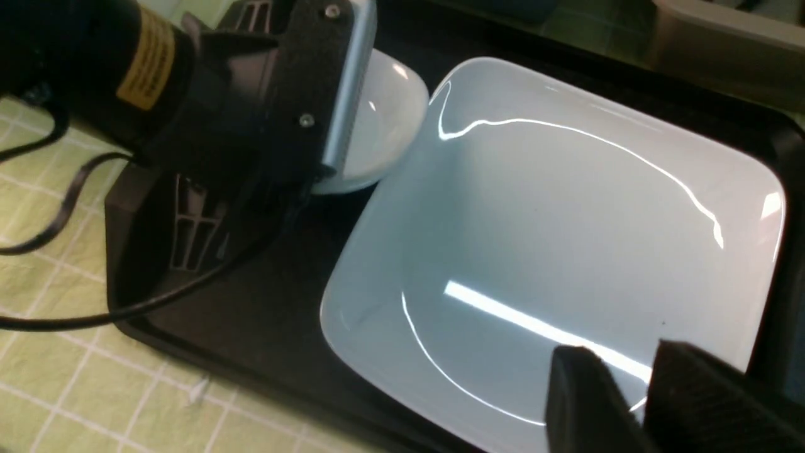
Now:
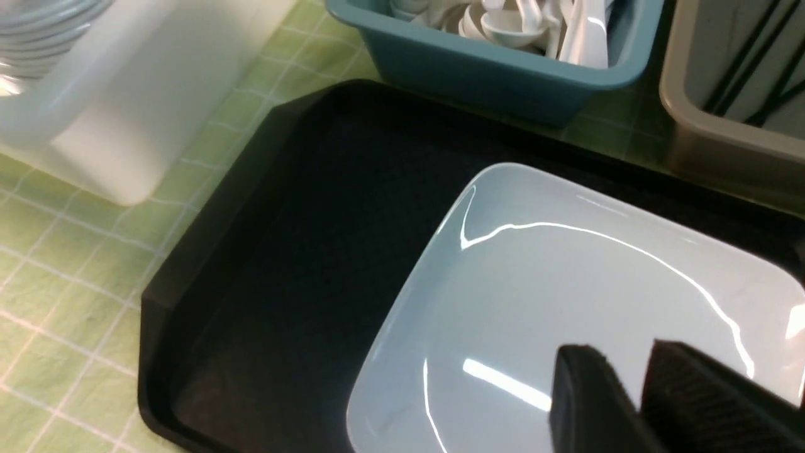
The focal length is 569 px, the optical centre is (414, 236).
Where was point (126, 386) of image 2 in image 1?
[95, 293]
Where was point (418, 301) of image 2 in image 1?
[393, 201]
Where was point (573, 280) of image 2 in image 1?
[551, 177]
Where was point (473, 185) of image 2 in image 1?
[448, 80]
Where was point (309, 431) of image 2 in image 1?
[286, 331]
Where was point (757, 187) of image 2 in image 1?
[739, 78]
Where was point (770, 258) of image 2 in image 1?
[748, 152]
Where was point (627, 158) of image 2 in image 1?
[608, 54]
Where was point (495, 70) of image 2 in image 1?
out of view
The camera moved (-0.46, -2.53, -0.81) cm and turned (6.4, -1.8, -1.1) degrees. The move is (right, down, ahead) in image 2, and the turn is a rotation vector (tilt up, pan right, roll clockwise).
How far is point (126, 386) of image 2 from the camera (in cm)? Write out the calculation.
In image 1: (95, 293)
Lens distortion: small
With the camera's turn undone = (95, 293) rotated by (-6.4, 1.8, 1.1) degrees = (111, 351)
Shift in y = 351 − 386 = -35 px
Pixels from centre = 351 − 236 = 115 px
Depth = (focal length × move down − pixels from centre × move ahead) / shift = (569 × (-2.53) − 115 × (-0.81)) / (-35) = (-1439.57 − (-93.15)) / (-35) = -1346.42 / (-35) = 38.5 cm
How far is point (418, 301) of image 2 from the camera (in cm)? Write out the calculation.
In image 1: (393, 201)
Lens distortion: small
With the camera's turn undone = (393, 201) rotated by (-6.4, 1.8, 1.1) degrees = (411, 264)
Shift in y = 264 − 301 = -37 px
Pixels from centre = 264 − 236 = 28 px
Depth = (focal length × move down − pixels from centre × move ahead) / shift = (569 × (-2.53) − 28 × (-0.81)) / (-37) = (-1439.57 − (-22.68)) / (-37) = -1416.89 / (-37) = 38.3 cm
